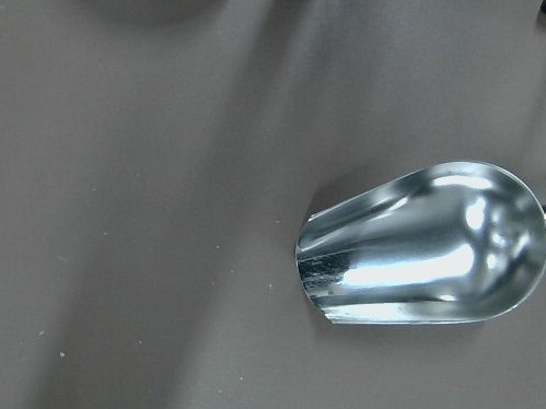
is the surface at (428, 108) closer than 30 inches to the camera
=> yes
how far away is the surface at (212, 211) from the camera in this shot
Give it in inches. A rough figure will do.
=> 13 inches
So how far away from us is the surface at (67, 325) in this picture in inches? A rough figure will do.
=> 13 inches
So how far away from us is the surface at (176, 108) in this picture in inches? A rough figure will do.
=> 13 inches
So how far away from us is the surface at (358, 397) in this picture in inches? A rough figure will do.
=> 13 inches
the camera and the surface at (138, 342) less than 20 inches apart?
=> yes
